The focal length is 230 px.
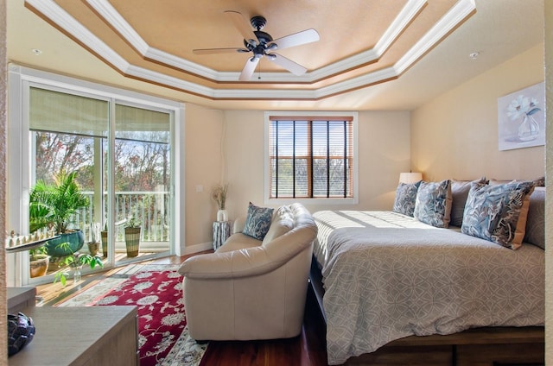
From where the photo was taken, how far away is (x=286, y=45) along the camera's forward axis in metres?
2.10

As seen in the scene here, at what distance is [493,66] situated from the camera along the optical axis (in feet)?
8.42

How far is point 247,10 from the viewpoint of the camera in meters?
2.13

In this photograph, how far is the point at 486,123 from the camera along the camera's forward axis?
2709 mm

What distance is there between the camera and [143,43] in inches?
101

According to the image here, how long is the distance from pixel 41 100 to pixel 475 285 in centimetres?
445

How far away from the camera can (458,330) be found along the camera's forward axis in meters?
1.37

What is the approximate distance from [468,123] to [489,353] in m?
2.64

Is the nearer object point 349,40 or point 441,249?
point 441,249

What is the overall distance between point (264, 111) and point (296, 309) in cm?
343

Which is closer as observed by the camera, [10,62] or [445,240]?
[445,240]

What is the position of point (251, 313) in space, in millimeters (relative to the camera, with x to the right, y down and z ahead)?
(-172, 913, 1627)

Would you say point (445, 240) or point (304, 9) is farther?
point (304, 9)

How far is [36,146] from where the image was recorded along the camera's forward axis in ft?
8.92

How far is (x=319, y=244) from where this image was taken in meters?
2.27

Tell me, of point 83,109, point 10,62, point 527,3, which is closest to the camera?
point 527,3

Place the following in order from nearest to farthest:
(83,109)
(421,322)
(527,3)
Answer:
(421,322) < (527,3) < (83,109)

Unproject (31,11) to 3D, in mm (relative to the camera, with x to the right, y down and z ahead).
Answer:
(-1857, -1300, 1768)

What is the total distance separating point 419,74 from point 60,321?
3.77 m

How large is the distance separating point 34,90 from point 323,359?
4.01 m

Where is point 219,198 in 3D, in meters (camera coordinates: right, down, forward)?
(-1.03, 0.29, 4.17)

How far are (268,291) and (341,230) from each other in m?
0.79

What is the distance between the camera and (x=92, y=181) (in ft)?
10.3
